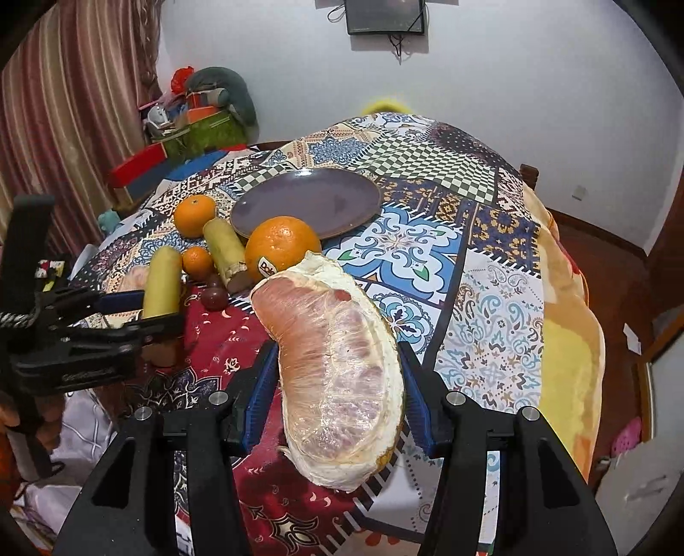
Is point x=224, y=142 nearer to the camera than point x=384, y=76, or the other way round?
Answer: point x=384, y=76
So how far away from us is point x=448, y=420 in this picture in cm?
Answer: roughly 6.8 centimeters
Locate a patchwork-clothed table with one point. It may not be in the frame, in which case answer "N/A".
Answer: x=491, y=265
